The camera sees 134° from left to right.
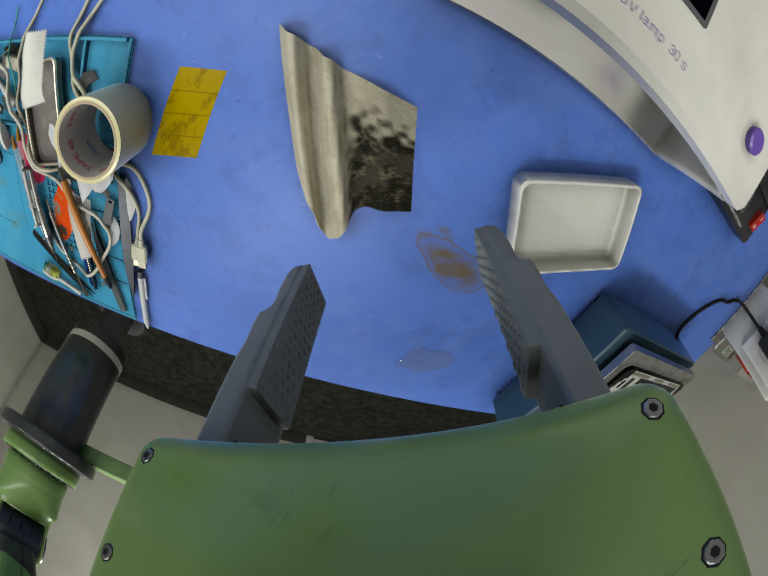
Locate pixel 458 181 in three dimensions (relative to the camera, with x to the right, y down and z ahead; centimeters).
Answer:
(5.2, -7.4, 21.7)

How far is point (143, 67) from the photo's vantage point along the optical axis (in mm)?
150

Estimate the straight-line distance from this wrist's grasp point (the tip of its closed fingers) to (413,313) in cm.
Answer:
15.7

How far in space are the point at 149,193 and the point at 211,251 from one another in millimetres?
75

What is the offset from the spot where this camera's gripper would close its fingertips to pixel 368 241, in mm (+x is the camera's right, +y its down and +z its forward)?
(-17, -24, 103)

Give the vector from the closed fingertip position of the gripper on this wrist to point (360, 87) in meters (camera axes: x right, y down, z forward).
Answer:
(-0.019, -0.110, 0.028)

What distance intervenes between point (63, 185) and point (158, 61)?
0.141 m

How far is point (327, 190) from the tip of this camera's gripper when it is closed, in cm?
10.0

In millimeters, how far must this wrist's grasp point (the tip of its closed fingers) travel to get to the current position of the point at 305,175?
99

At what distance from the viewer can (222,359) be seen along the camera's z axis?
1.591 m

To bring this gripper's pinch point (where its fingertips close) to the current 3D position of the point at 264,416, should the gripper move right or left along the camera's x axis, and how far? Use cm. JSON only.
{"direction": "left", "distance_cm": 4.1}

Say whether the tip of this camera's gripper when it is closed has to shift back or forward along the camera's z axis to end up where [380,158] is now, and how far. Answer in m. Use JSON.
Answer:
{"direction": "forward", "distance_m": 0.054}

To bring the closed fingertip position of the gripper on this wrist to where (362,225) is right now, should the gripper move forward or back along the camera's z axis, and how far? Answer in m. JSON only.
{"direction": "forward", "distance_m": 0.094}

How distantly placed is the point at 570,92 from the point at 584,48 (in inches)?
1.34

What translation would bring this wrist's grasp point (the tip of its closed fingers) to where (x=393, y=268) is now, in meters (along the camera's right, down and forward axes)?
(0.003, -0.004, 0.120)

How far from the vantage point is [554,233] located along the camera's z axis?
0.779ft

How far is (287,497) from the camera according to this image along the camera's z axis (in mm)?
41

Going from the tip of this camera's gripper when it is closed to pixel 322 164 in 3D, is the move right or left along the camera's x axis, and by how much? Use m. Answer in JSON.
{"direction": "left", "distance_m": 0.046}

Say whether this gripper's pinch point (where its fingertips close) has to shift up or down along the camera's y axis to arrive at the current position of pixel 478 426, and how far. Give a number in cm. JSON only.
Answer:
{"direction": "down", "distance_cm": 3.4}

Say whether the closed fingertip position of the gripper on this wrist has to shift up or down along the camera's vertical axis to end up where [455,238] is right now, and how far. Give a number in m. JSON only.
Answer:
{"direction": "up", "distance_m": 0.026}
